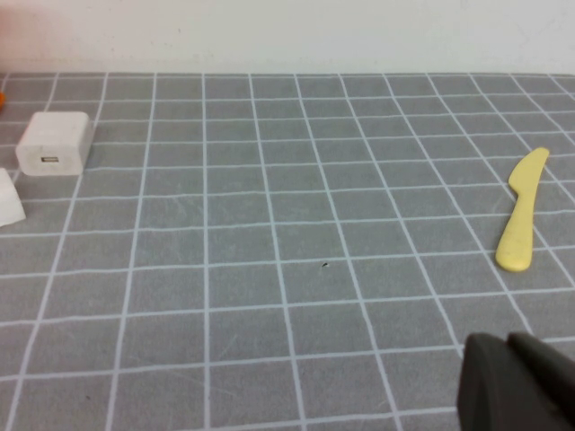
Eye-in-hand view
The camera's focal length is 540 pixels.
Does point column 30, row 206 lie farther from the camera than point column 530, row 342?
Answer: yes
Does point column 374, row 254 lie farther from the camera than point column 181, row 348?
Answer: yes
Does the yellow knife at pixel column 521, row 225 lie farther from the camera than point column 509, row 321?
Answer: yes
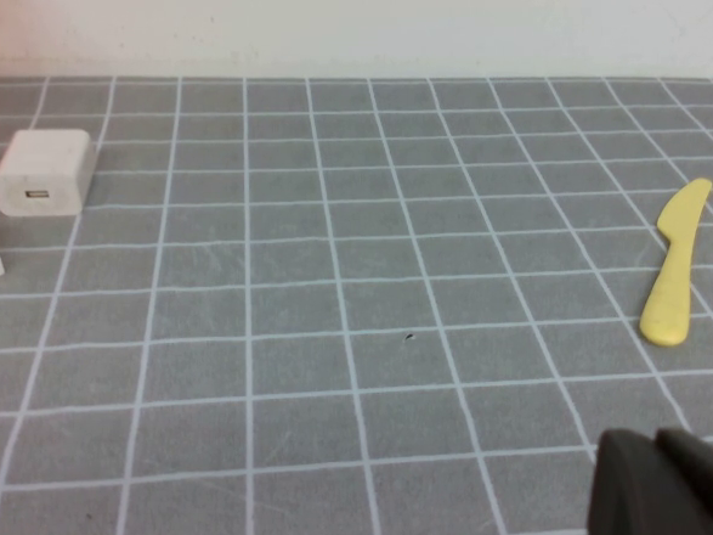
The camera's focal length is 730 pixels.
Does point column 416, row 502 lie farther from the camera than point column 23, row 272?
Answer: no
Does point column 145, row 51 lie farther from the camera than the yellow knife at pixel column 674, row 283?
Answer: yes
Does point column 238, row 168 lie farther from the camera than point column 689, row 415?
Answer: yes
